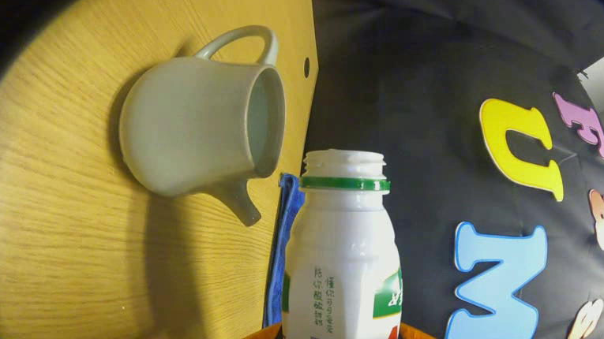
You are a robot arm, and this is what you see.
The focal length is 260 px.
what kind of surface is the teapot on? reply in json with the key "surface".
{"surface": "light wood"}
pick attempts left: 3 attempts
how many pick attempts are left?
3 attempts
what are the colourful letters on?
the letters are on a black surface.
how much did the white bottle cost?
can't tell from the photo
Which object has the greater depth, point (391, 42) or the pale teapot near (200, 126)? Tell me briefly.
point (391, 42)
